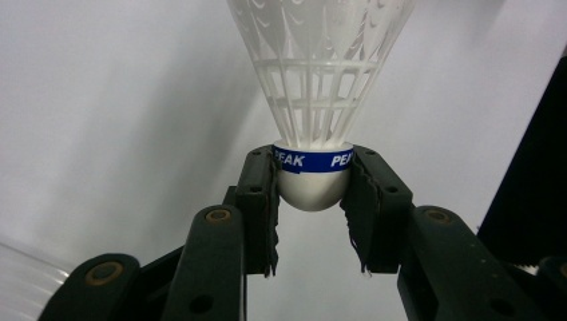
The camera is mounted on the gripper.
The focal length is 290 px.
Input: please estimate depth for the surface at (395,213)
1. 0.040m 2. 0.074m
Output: 2
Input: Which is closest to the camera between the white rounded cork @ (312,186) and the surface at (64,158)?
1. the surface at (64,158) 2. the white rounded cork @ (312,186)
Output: 2
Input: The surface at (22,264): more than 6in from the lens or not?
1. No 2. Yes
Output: 2
